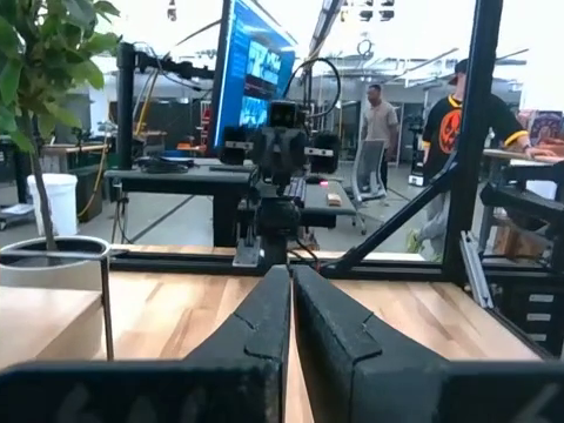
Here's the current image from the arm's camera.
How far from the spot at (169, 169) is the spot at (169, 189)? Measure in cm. ~9.3cm.
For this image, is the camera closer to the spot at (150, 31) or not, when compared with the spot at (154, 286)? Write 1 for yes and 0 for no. 0
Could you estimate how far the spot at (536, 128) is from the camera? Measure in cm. ~318.2cm.
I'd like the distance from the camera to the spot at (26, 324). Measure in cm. ~26.7cm.
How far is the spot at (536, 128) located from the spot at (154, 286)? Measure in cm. ~346.0cm.
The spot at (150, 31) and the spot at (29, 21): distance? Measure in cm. ~515.6cm.
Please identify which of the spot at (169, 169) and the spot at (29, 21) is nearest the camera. The spot at (29, 21).
